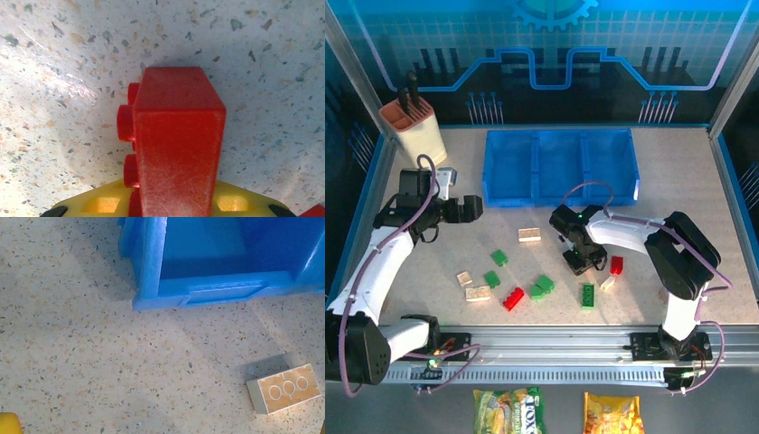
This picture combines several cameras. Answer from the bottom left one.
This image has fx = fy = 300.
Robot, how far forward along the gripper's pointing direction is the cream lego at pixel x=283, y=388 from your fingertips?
For the fingertips to be even with the cream lego at pixel x=283, y=388, the arm must advance 6.0 inches.
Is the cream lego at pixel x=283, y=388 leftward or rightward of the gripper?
To center on the cream lego at pixel x=283, y=388, the arm must translate right.
